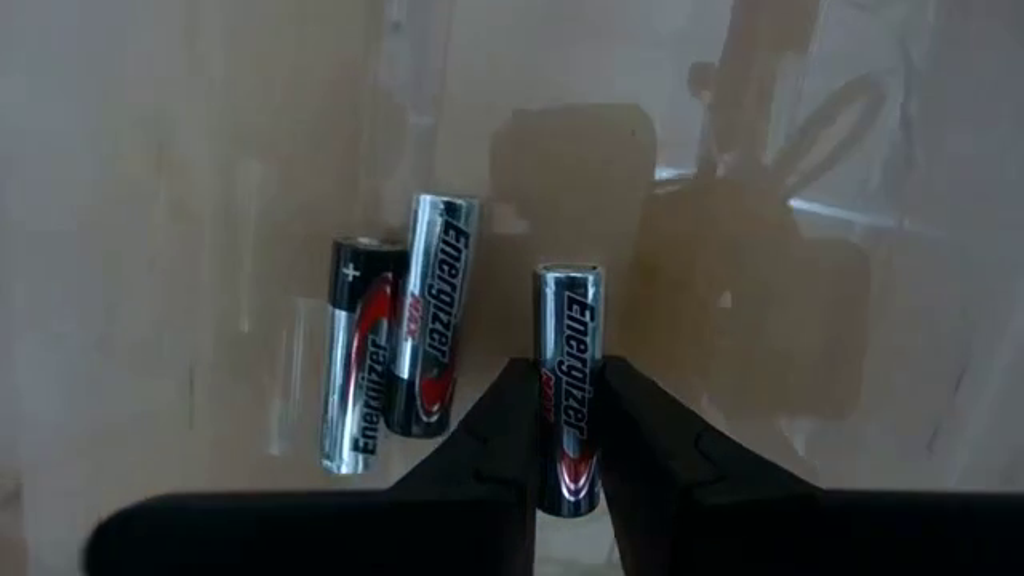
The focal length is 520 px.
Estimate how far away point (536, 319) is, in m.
0.092
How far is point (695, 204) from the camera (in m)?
0.112
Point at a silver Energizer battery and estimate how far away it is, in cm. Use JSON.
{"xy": [570, 376], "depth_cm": 9.0}
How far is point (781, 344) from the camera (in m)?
0.121
